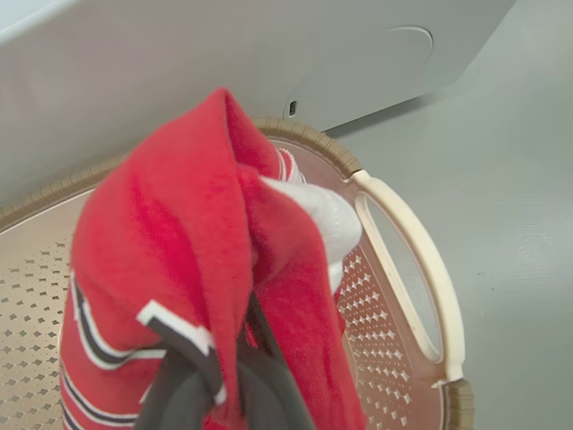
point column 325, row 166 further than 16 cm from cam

Yes.

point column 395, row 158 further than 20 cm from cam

Yes.

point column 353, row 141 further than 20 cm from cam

Yes.

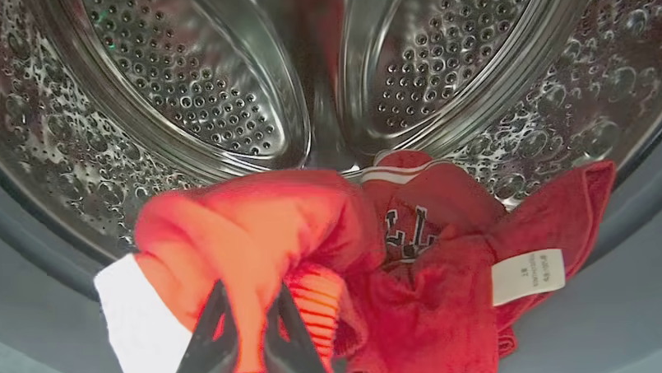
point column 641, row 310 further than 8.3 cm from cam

Yes.

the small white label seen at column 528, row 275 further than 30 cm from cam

No.

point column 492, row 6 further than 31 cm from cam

Yes.

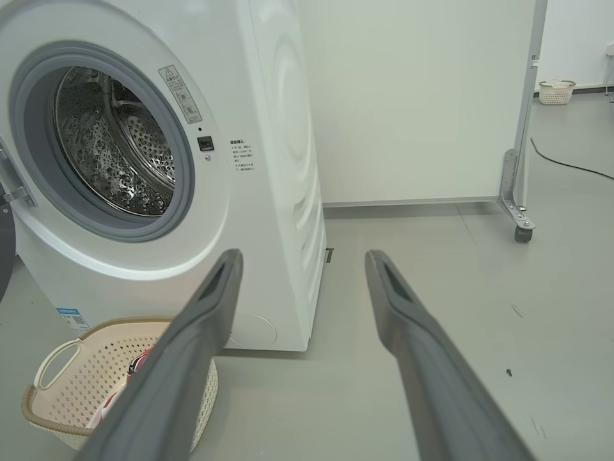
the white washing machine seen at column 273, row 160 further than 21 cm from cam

Yes.

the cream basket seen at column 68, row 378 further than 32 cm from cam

Yes.

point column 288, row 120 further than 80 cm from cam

No.

